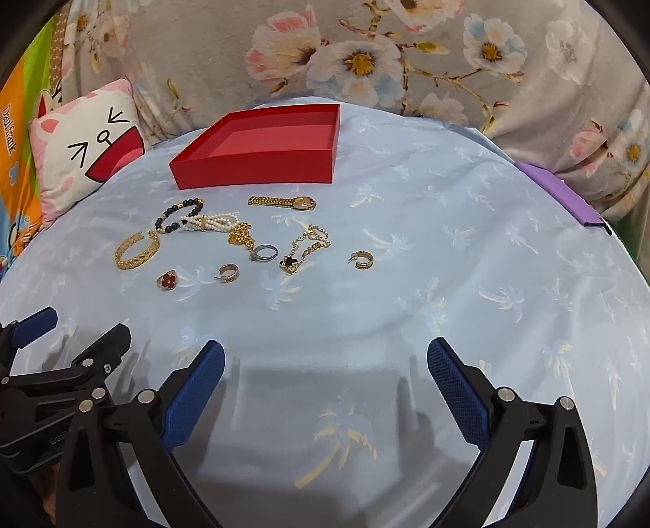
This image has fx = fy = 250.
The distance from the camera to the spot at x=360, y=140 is 41.4cm.
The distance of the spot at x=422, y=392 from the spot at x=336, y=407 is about 5.0cm.
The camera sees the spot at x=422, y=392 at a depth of 12.5cm.
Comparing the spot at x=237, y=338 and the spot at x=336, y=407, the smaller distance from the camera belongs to the spot at x=336, y=407.
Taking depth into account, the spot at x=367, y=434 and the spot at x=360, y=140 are 44.8cm apart.
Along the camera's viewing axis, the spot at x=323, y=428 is 11.4cm out.
